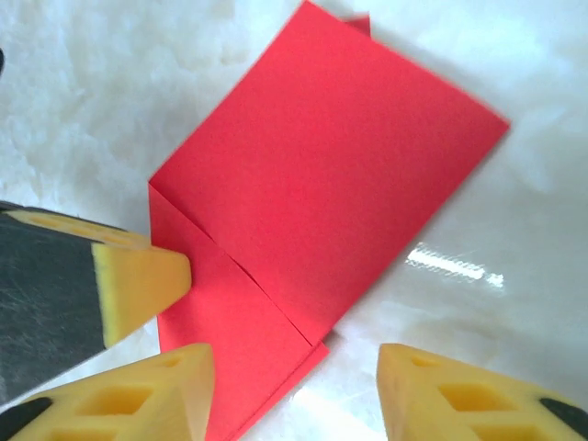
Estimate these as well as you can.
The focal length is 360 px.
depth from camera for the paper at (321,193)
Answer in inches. The depth is 5.4 in.
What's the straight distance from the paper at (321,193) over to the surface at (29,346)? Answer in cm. The distance is about 10.4 cm.
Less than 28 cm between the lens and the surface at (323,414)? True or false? True.
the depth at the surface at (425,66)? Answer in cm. Roughly 12.8 cm.
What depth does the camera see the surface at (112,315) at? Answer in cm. It's 10.8 cm away.
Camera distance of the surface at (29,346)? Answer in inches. 4.0 in, roughly.
